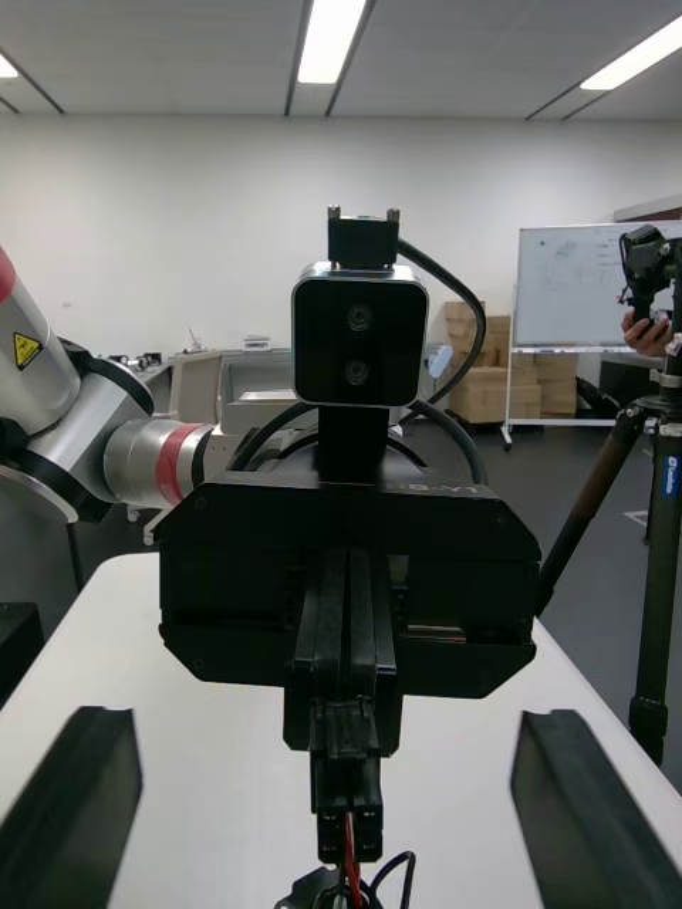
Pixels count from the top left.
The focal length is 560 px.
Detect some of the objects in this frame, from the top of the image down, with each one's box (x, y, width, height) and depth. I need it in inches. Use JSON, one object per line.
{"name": "whiteboard", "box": [513, 222, 169, 125], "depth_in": 171.6}
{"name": "black camera tripod", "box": [536, 227, 146, 539], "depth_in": 35.3}
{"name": "cardboard box", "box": [512, 354, 24, 15], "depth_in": 188.9}
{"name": "cardboard box", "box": [540, 378, 37, 38], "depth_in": 192.9}
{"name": "cardboard box", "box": [449, 379, 92, 46], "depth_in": 191.4}

